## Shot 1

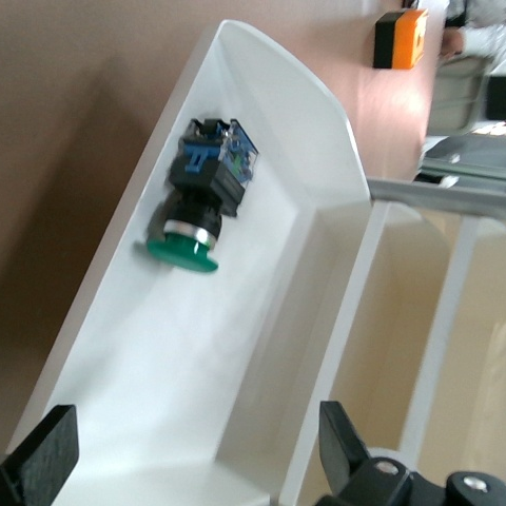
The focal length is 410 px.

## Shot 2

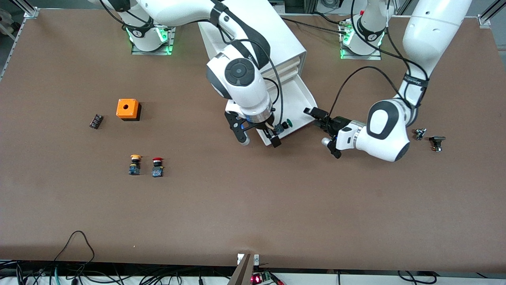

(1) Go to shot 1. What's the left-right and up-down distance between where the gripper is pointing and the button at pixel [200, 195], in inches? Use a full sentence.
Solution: Pointing the fingers straight at the button at pixel [200, 195] calls for a shift of 0.1 in left and 3.5 in up.
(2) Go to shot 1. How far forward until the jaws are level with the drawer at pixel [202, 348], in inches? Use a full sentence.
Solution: Along the tool axis, the drawer at pixel [202, 348] sits beyond the tool tip by 4.8 in.
